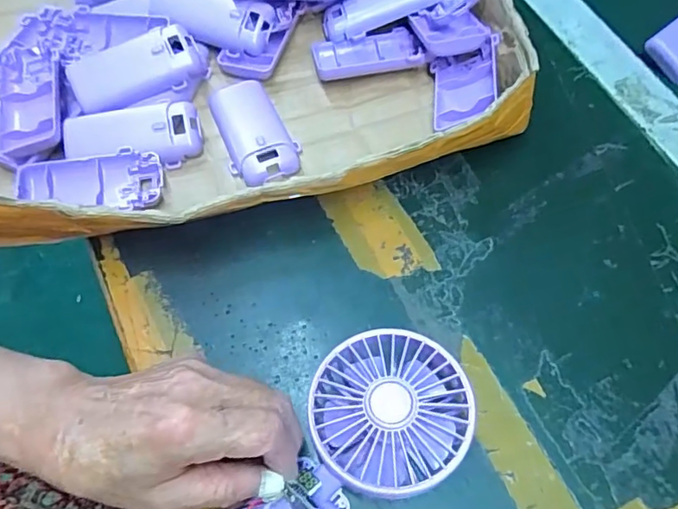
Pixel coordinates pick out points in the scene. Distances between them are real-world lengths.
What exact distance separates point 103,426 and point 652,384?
0.310 m

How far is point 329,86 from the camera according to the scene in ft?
1.402

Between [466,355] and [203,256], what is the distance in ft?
0.616

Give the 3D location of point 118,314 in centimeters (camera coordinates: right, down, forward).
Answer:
(-14.4, 3.9, 35.4)

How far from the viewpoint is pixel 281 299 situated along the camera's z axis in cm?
35.4

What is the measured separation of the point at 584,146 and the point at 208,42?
298 millimetres

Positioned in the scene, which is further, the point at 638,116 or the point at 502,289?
the point at 638,116

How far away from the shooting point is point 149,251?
378 mm

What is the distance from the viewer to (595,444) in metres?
0.313

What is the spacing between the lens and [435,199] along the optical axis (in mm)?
387

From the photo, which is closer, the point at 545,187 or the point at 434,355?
the point at 434,355

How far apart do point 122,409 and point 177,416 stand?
33 millimetres

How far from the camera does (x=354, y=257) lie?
14.52 inches

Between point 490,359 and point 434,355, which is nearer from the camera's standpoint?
point 434,355

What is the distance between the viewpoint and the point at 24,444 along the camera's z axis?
0.244 meters

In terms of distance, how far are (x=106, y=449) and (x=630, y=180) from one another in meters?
0.374

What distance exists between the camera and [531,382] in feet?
1.080

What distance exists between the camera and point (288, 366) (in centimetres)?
33.5

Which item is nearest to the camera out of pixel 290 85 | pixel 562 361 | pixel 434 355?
pixel 434 355

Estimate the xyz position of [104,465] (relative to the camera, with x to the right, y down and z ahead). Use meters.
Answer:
(-0.103, 0.093, 0.235)

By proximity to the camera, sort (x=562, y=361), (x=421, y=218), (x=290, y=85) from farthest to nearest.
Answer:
(x=290, y=85) → (x=421, y=218) → (x=562, y=361)

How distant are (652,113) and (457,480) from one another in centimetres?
30.8

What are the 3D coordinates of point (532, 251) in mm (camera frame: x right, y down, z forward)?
(131, -2, 367)
